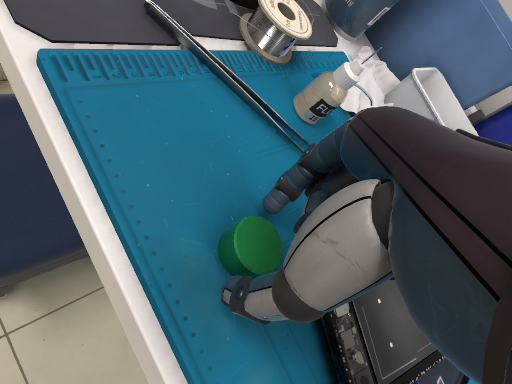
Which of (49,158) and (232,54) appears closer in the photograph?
(49,158)

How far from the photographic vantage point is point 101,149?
5.83 inches

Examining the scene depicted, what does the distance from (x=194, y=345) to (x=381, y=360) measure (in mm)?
112

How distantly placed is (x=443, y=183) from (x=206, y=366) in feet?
0.41

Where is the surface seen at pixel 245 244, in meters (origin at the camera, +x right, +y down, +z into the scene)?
(-0.005, 0.025, 0.152)

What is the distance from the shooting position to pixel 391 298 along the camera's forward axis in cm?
21.0

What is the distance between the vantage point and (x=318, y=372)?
6.73 inches

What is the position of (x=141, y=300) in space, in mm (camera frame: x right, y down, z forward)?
(-49, 47, 137)

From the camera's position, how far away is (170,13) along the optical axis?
21.2cm

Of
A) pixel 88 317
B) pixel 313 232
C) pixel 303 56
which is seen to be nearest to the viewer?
pixel 313 232

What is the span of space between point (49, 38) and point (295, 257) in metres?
0.16

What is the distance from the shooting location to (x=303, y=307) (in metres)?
0.09

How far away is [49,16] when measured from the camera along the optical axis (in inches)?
6.30

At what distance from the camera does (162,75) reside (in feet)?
0.61

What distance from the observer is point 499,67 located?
32.6 cm

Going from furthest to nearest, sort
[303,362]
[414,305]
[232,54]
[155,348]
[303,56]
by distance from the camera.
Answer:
[303,56] > [232,54] > [303,362] > [155,348] > [414,305]

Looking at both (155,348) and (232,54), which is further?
(232,54)

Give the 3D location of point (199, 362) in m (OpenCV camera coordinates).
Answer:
(-0.024, 0.074, 0.138)

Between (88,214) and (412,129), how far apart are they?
128 mm

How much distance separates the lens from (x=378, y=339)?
0.19 m

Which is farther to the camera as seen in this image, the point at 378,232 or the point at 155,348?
the point at 155,348

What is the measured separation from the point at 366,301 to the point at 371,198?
0.14 metres

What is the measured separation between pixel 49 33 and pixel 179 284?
138 mm
